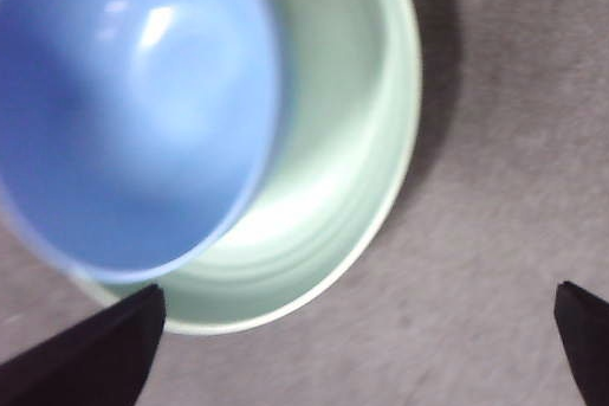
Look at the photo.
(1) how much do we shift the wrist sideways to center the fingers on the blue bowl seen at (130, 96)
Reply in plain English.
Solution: Seen from the wrist camera, the blue bowl is offset from the fingertips by 4.3 in to the left.
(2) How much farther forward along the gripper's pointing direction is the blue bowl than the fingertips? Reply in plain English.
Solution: The fingertips would come level with the blue bowl after a forward move of 5.7 in.
